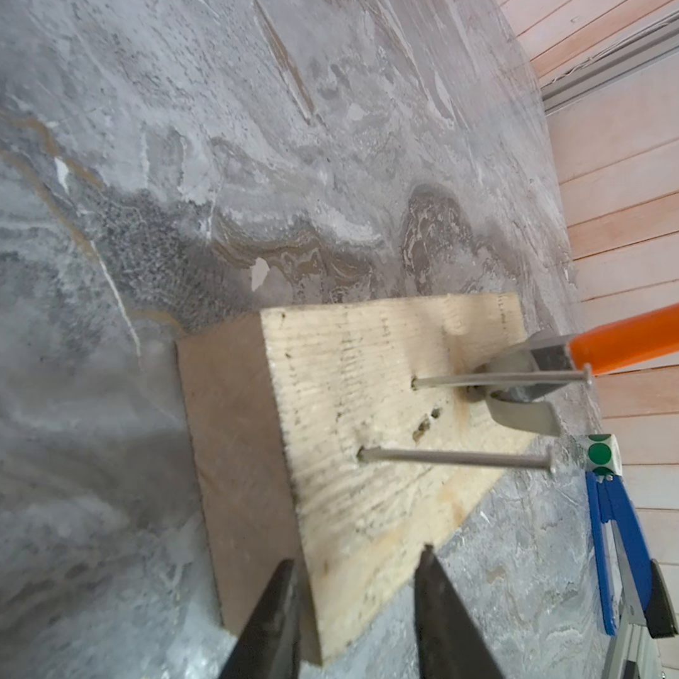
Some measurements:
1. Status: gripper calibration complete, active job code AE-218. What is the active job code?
AE-218
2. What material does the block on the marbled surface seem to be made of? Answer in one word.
Wood
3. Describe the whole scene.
A pale block with two nails sticking up from it sits on a grey marbled surface, with an orange-handled tool at its far end. A blue-handled tool lies off to the right, and light wooden boards run along the right side. Two dark gripper tips show at the bottom edge.
4. How far is the wooden block at pixel x=353, y=370 in front of your fingers, counting only the direction they point? [millimetres]
40
5. Move the end effector until it points at the wooden block at pixel x=353, y=370 — how far in each direction, sideways and vertical? [millimetres] Count left and down as positive.
+1, -25
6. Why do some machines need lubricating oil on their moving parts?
Oil reduces friction between the parts, so they wear less and stay cooler.
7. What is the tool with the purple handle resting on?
The handle is orange, not purple; it's on the block.
